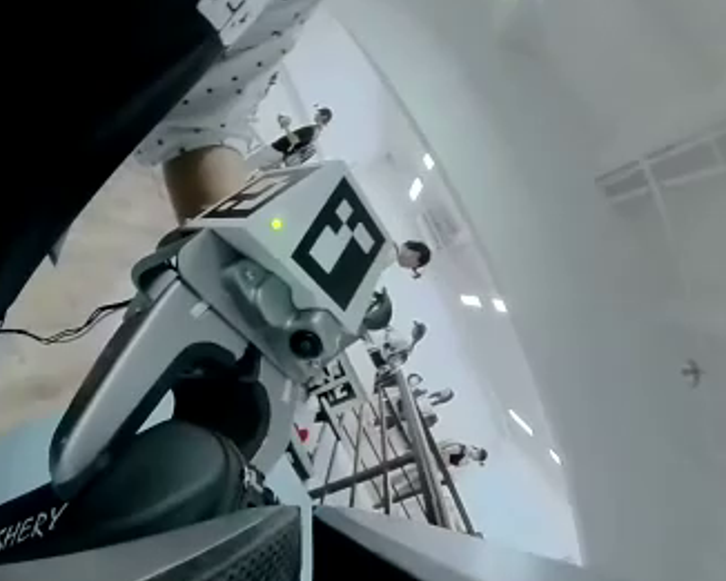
which nearer point (143, 357) vs point (555, 281): point (143, 357)
3D dist point (524, 237) to point (119, 439): 356 cm
point (595, 150) distance from lens: 285 cm
point (152, 533) distance from lens: 8 cm
